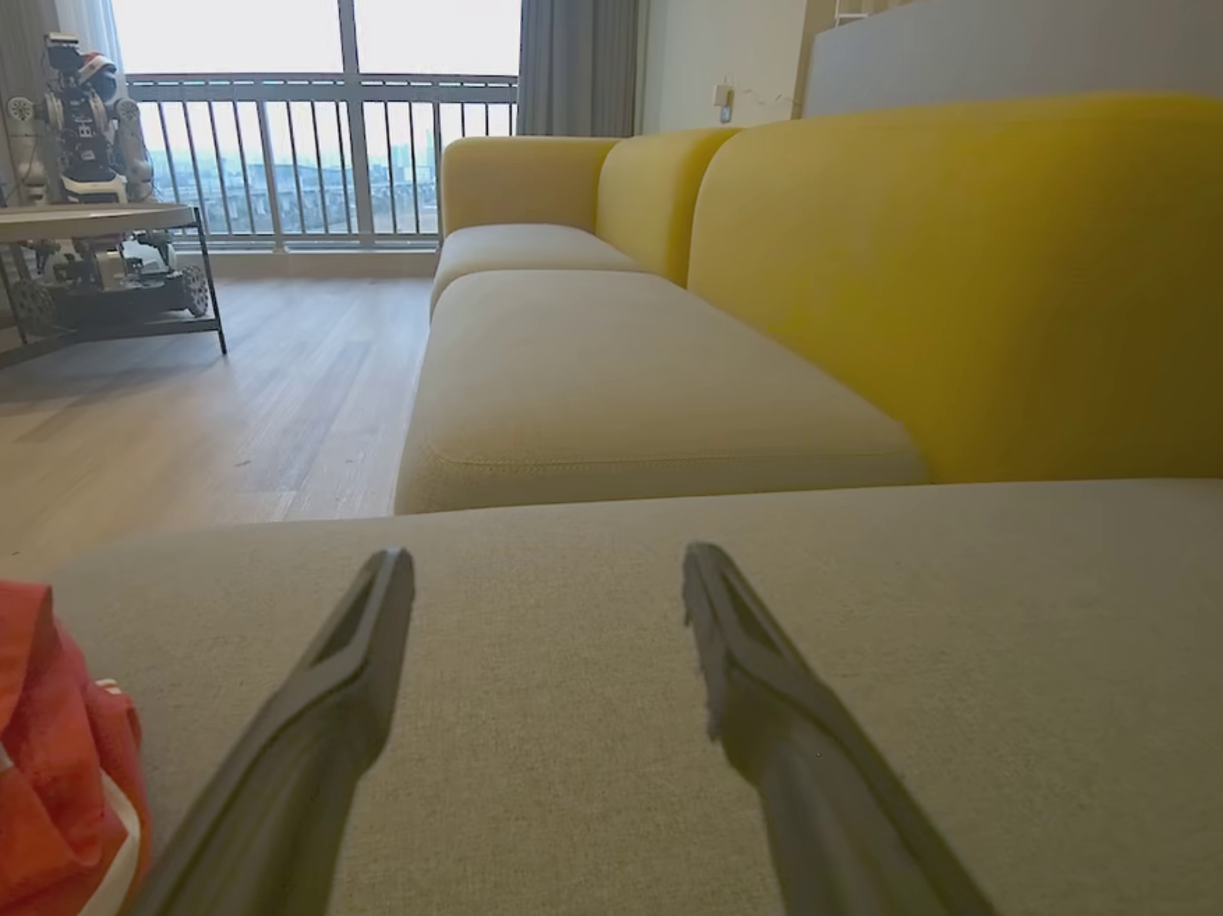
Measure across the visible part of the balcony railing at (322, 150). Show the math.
Actual span ≈ 74.3 cm
Edge pixels: (322, 74), (322, 246)
Span in the image = 246 - 74 = 172 px
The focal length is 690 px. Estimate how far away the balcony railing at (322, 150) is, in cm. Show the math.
Distance = focal length × actual span / span in the image = 690 × 74.3 / 172 = 298.1 cm
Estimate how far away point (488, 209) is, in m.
2.44
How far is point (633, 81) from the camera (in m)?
2.98
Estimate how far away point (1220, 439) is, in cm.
62.8
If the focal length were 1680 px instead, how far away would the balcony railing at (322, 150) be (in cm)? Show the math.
Distance = focal length × actual span / span in the image = 1680 × 74.3 / 172 = 725.7 cm
